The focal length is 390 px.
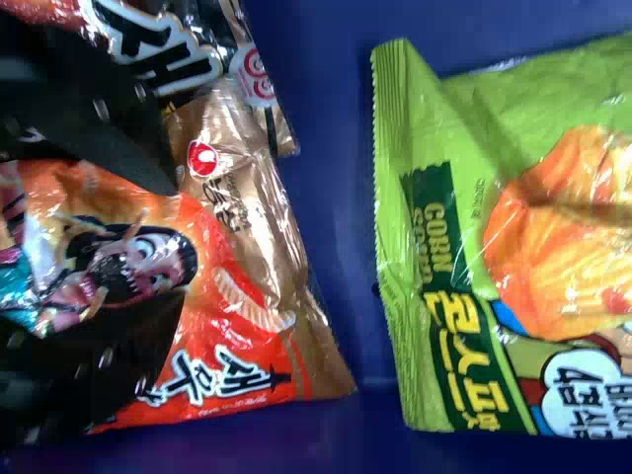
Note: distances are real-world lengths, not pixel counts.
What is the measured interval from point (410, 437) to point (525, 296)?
0.096 m

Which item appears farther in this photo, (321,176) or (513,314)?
(321,176)

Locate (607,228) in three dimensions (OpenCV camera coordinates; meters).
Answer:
(0.087, -0.002, 0.116)

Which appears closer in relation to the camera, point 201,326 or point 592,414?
point 592,414

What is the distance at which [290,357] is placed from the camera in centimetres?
19.4

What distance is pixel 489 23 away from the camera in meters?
0.154

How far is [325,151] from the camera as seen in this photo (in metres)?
0.184

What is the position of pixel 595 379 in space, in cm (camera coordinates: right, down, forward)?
(9.2, 4.9, 12.9)

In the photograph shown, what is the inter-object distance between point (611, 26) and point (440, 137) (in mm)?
81

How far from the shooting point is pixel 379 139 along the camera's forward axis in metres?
0.158

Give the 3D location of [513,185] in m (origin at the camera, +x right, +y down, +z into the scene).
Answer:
(0.064, -0.016, 0.128)

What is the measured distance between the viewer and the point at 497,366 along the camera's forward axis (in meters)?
0.140

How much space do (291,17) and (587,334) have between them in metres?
0.166

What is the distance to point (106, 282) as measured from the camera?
179mm

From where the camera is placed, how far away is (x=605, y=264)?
0.116m

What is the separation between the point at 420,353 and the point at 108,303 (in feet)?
0.473

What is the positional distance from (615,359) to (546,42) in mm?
120

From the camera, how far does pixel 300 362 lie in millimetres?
196

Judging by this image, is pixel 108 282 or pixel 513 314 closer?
pixel 513 314

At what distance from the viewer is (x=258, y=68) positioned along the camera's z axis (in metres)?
0.161

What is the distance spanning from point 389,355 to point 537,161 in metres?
0.126
